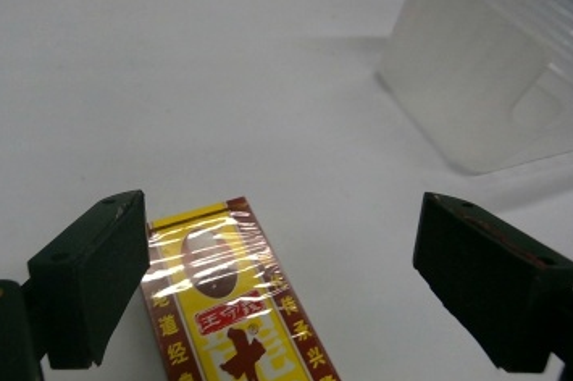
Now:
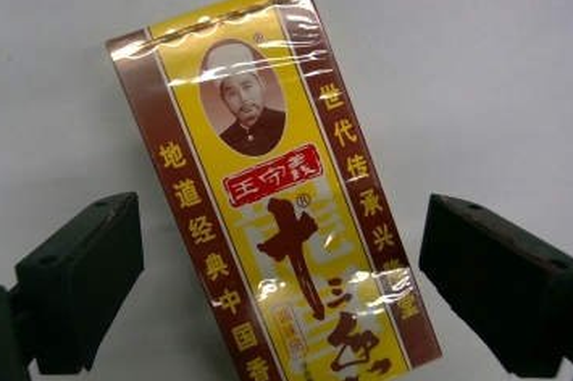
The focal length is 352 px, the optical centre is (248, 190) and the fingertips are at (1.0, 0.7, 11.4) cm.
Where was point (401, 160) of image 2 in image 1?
[320, 300]
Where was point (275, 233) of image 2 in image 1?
[233, 355]
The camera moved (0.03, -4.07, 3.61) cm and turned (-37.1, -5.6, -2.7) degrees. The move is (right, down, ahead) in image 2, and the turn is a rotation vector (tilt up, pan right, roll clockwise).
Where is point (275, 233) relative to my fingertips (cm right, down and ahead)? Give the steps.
Same point in image 1: (233, 355)
Lens distortion: small
Corrected for the turn = (233, 355) rotated by (37.1, 5.6, 2.7) degrees = (267, 115)
Disparity in y = 115 - 233 = -118 px
Pixels from centre = 115 - 190 = -75 px
Depth = (focal length * move down - pixels from centre * move ahead) / disparity = (352 * (-4.07) - (-75) * 3.61) / (-118) = (-1432.64 - (-270.75)) / (-118) = -1161.89 / (-118) = 9.8 cm
Right of the camera = (x - centre x) * depth / focal length = (275 - 248) * 9.8 / 352 = 0.8 cm
Down from the camera = (y - centre y) * depth / focal length = (233 - 190) * 9.8 / 352 = 1.2 cm
Offset = (right, down, depth) - fingertips = (0.8, 1.2, 9.8) - (1.0, 0.7, 11.4) = (-0.2, 0.5, -1.6) cm
If I closed now, would that point be between the fingertips? yes
